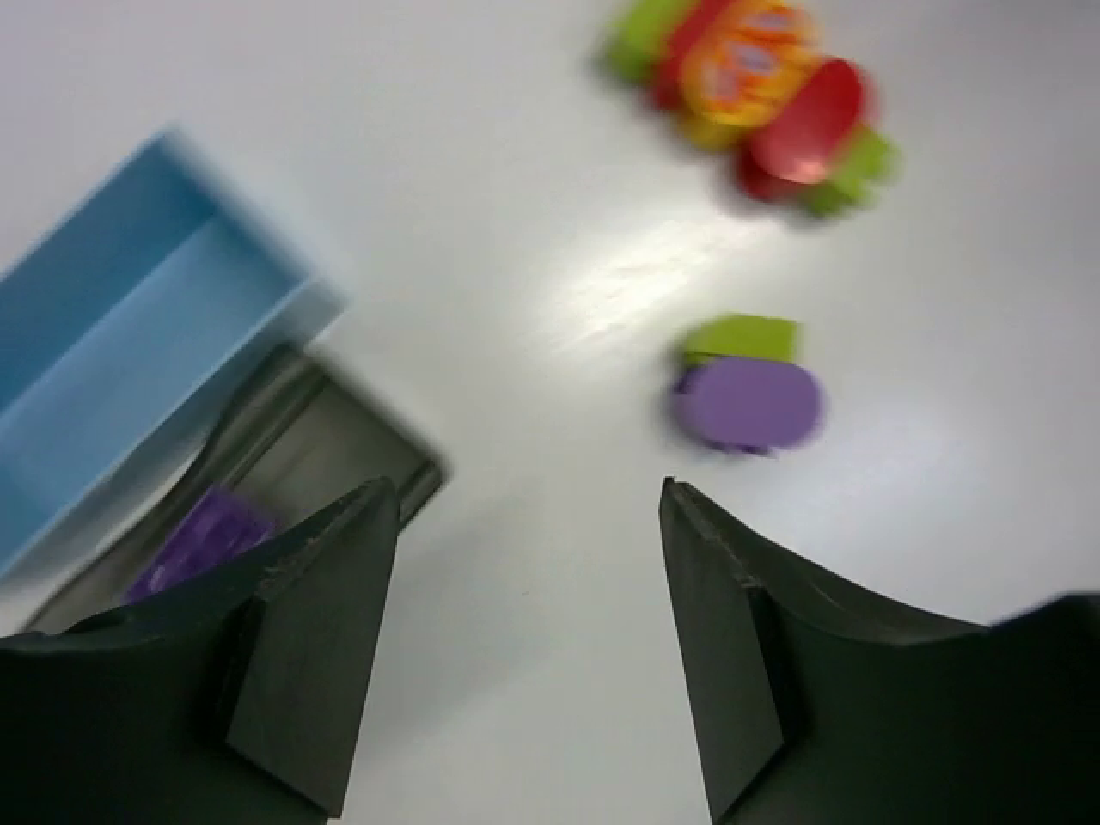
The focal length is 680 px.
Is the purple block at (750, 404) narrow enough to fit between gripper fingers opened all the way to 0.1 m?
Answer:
yes
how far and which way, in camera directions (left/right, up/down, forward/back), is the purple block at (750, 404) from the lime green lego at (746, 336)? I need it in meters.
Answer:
0.001 to the right, 0.030 down, 0.000 back
